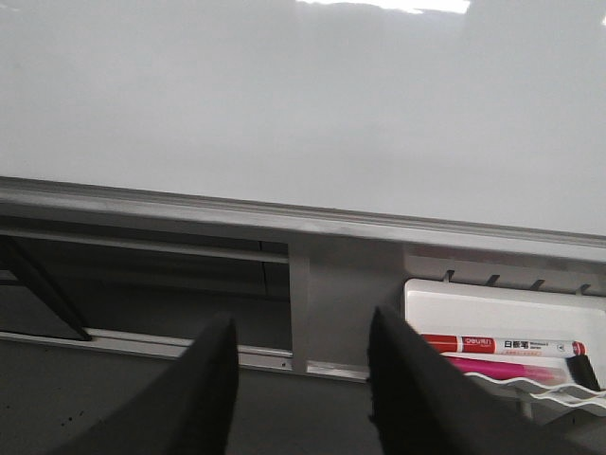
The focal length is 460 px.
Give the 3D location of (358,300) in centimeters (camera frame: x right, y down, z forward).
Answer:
(5.4, 8.6, 48.1)

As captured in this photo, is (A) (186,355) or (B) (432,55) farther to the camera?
(B) (432,55)

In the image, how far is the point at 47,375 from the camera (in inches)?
41.56

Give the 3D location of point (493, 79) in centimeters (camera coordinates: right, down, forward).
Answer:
(10.6, -7.8, 26.5)

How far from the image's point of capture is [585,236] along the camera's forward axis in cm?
30.7

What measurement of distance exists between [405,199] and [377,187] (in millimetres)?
21

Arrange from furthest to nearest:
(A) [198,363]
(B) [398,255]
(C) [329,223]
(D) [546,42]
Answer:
(B) [398,255] → (C) [329,223] → (D) [546,42] → (A) [198,363]

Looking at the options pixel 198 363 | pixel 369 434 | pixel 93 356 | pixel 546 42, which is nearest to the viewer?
pixel 198 363

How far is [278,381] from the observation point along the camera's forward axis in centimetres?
104.8

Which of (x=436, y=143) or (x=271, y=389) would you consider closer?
(x=436, y=143)

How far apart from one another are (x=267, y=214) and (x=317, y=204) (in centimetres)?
3.6

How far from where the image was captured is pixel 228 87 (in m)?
0.285

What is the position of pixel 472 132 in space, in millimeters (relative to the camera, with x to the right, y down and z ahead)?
(100, -51, 281)

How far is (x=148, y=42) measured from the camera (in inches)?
10.98

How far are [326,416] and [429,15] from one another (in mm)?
922

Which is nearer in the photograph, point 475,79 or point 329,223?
point 475,79

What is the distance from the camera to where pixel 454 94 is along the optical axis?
27.2cm

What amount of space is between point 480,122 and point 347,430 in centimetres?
87.0

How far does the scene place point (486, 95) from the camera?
0.886 ft

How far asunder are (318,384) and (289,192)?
828 mm

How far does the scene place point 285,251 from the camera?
1.376 ft

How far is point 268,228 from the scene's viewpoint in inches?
12.75

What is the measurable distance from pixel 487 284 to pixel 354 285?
0.406 feet
